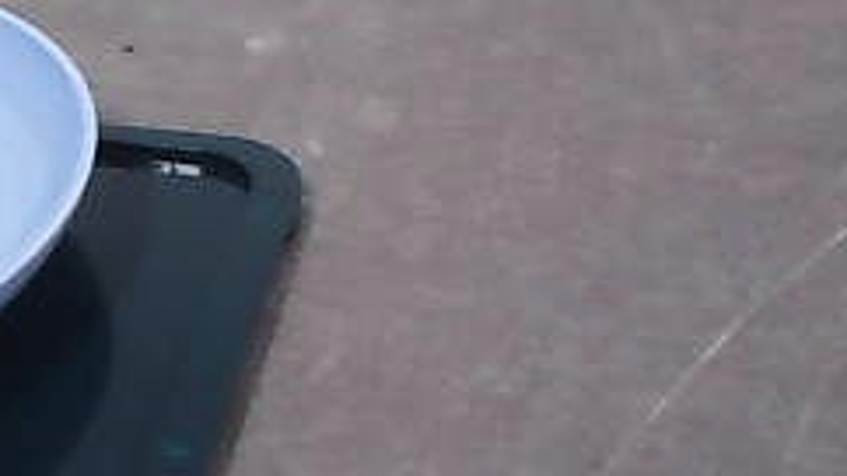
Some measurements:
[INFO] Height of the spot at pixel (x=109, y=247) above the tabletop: 0.0 centimeters.
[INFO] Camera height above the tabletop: 21.0 centimeters.
